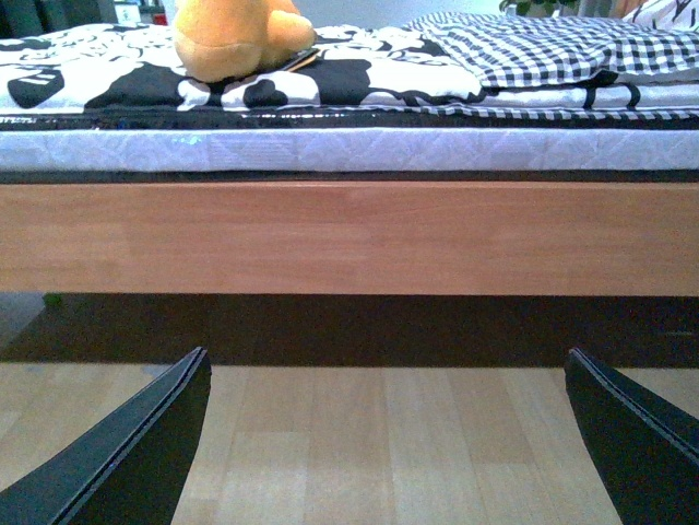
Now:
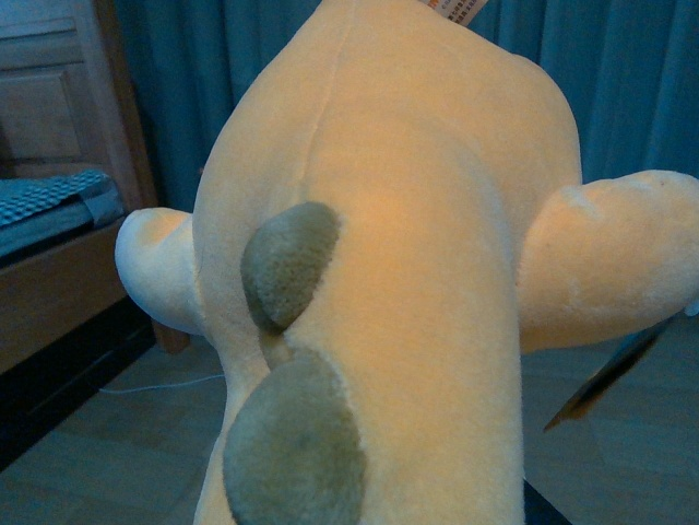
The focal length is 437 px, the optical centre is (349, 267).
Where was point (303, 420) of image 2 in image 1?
moved
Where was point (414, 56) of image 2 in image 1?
out of view
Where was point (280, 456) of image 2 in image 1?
moved
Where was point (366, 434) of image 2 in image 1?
moved
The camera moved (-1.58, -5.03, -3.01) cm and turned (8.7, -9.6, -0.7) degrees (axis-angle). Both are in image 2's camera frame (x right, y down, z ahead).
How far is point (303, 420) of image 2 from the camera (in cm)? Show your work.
Match in image 1: it moved, so can't triangulate
Estimated depth ≈ 5.4 cm
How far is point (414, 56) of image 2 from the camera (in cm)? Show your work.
Match in image 1: out of view, so can't triangulate
Estimated depth ≈ 10.5 cm
